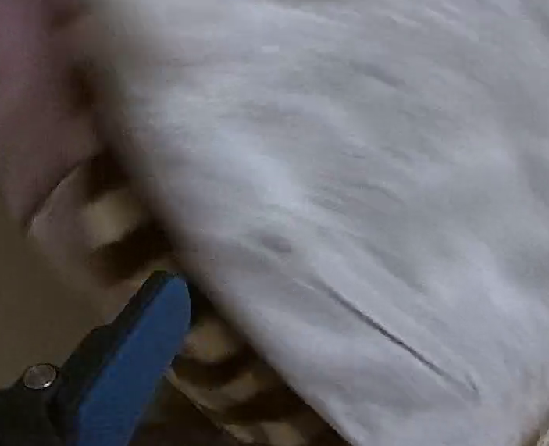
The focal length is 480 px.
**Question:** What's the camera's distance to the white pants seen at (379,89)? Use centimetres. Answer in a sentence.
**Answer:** The white pants seen at (379,89) lie at roughly 14.4 cm from the camera.

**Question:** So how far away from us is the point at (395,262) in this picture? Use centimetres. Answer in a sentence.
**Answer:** Relative to the camera, the point at (395,262) sits at a depth of 15.2 cm.

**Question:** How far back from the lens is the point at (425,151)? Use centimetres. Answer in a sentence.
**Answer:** From where the picture was taken, the point at (425,151) is about 14.9 cm away.

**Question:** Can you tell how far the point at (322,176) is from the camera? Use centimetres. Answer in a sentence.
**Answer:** The camera depth at the point at (322,176) is 14.6 cm.

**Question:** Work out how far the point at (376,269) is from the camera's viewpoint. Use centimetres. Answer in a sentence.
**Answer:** Seen from the camera, the point at (376,269) lies at a depth of 15.1 cm.

